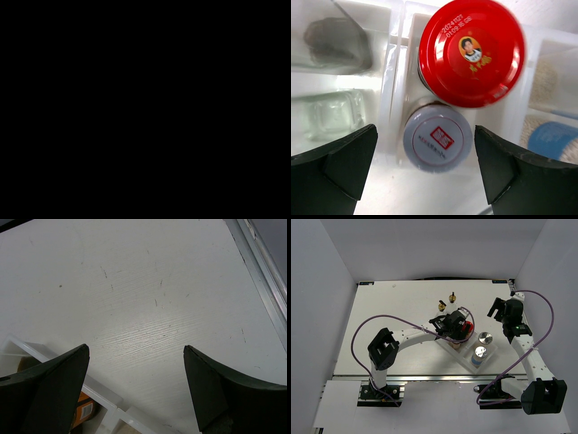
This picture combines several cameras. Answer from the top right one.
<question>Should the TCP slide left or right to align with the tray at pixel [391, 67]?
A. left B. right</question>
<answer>A</answer>
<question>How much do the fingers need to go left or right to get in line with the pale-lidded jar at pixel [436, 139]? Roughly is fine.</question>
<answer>right: 10 millimetres</answer>
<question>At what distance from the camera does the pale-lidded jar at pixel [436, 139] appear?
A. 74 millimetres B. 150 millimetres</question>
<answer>B</answer>
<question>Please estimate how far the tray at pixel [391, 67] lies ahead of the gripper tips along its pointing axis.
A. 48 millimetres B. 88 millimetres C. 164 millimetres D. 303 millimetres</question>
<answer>A</answer>
